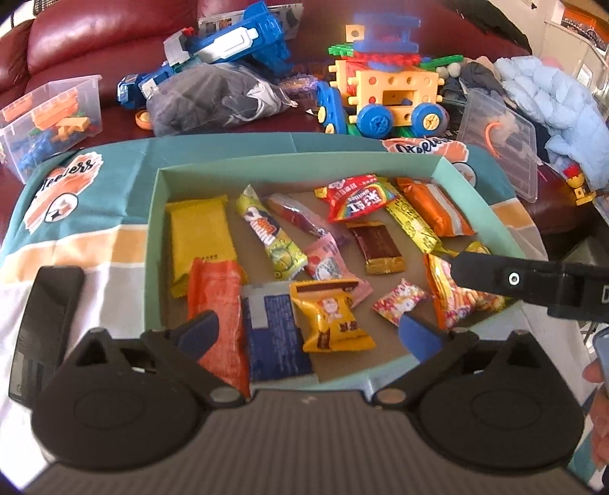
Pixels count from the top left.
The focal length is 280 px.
What depth does the camera see the yellow bar packet near (200,232) at? Give it in cm. Answer: 26 cm
What's the depth to the teal box lid near (152,243)? Give it in cm. Answer: 21 cm
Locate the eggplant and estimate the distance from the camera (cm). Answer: I can't spot any eggplant.
yellow construction vehicle visible? Answer: yes
What is the distance between the camera and the spot at pixel (206,73)? Give it in cm. Answer: 47 cm
depth of the spot at pixel (508,117) relative to the spot at pixel (108,401), how much more
Give it in cm. Answer: 68 cm
Tell me the distance from the viewpoint to the brown-and-gold chocolate packet near (375,248). Give it in cm. Answer: 29 cm
